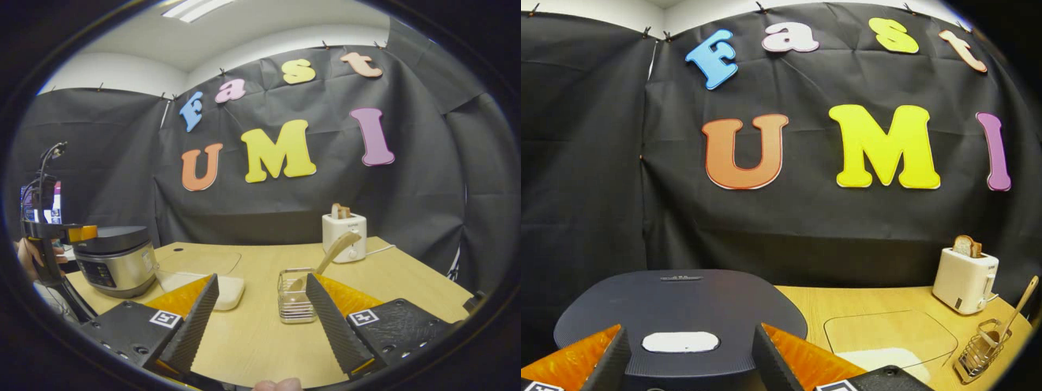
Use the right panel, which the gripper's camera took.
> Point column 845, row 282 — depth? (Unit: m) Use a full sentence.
The camera sees point column 845, row 282 at a depth of 0.755 metres.
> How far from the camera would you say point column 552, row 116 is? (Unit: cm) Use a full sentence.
The distance from the camera to point column 552, row 116 is 57.7 centimetres.
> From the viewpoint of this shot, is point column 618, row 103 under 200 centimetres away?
Yes
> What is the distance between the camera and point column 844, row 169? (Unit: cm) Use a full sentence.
Point column 844, row 169 sits 74.1 centimetres from the camera.
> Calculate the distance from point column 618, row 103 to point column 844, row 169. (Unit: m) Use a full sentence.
The direct distance between point column 618, row 103 and point column 844, row 169 works out to 0.916 metres.
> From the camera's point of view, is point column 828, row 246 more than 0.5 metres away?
Yes
